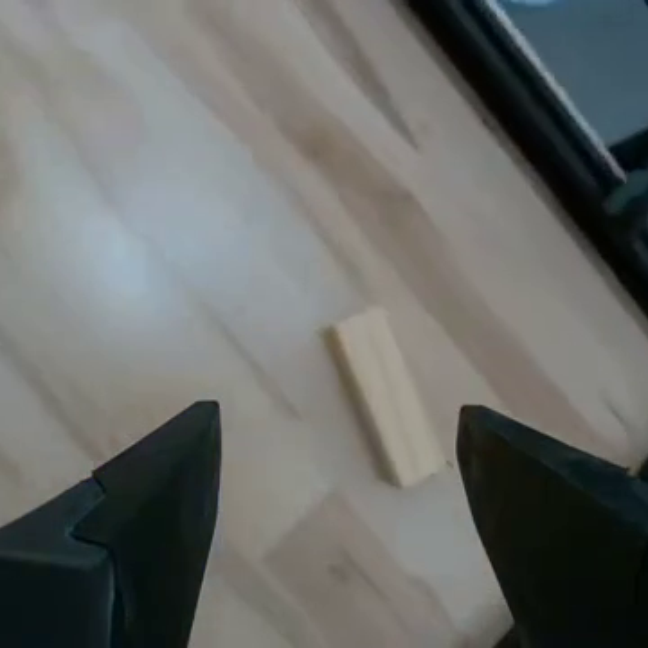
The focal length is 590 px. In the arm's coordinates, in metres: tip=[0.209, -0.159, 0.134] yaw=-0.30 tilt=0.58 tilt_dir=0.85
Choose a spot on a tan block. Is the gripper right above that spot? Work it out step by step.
Tan block: at (389, 396)
Spot straight below the gripper: (230, 423)
Offset right in the image ~ 0.065 m
Offset up in the image ~ 0.012 m
Image right, in the arm's axes = (cos(yaw), sin(yaw)) = (cos(-0.30), sin(-0.30)) = (0.955, -0.296)
Image up, in the arm's axes = (-sin(yaw), cos(yaw)) = (0.296, 0.955)
Move = offset right * image right + offset up * image up = 0.065 * (0.955, -0.296) + 0.012 * (0.296, 0.955) = (0.066, -0.008) m
New position = tip + move = (0.209, -0.159) + (0.066, -0.008) = (0.275, -0.167) m
Distance to move = sqrt(0.066**2 + (-0.008)**2) = 0.066 m
Lined up (within 0.02 m)? 0.066 >= 0.02, so no
